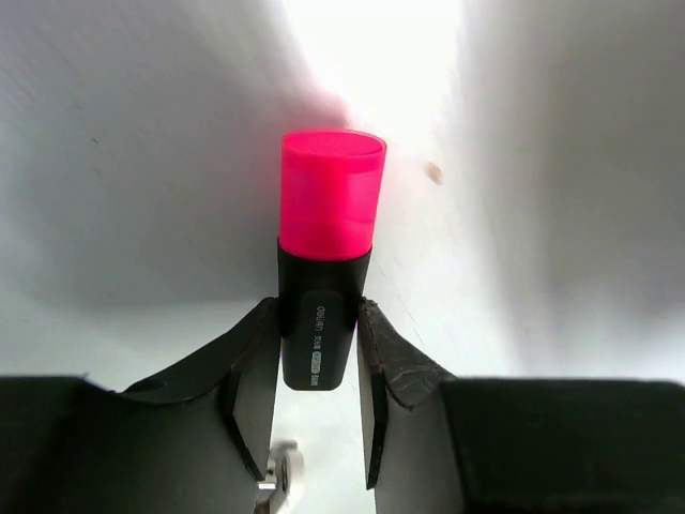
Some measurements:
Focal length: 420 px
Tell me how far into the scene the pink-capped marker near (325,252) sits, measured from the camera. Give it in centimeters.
approximately 11.7 cm
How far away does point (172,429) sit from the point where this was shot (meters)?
approximately 0.056 m
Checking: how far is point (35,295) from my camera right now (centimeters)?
approximately 14.0 cm
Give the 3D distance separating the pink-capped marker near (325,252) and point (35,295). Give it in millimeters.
approximately 102 mm
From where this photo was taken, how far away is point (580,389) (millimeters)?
approximately 33 mm
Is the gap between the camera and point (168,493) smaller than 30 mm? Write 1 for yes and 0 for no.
0
